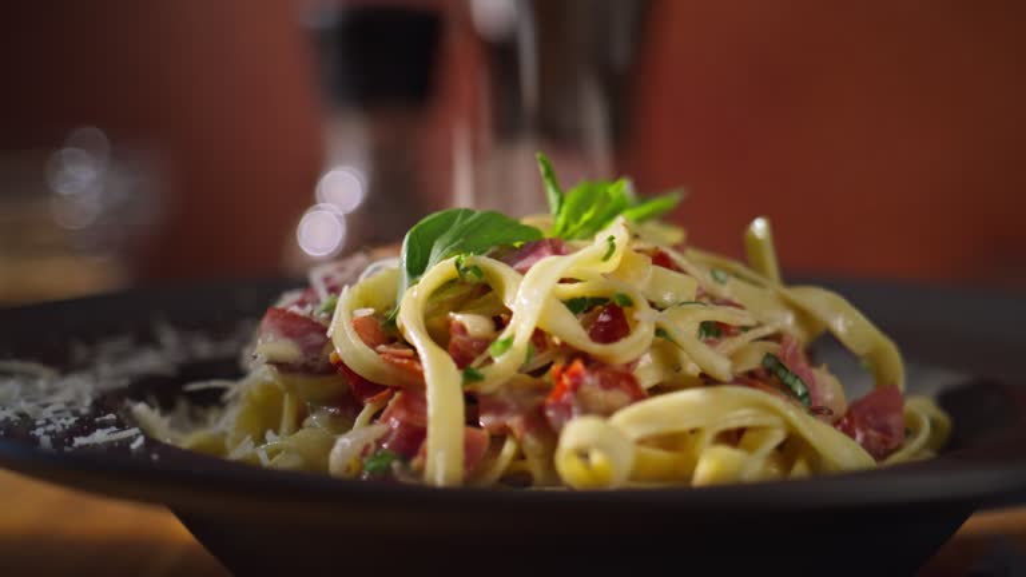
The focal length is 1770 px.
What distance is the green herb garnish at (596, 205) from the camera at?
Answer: About 16.2 in
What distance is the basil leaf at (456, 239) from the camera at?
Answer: About 14.8 in
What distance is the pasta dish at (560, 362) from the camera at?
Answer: About 14.2 in
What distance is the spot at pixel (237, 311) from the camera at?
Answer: About 20.7 in
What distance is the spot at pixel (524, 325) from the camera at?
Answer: About 14.0 in
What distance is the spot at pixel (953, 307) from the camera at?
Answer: About 20.0 in
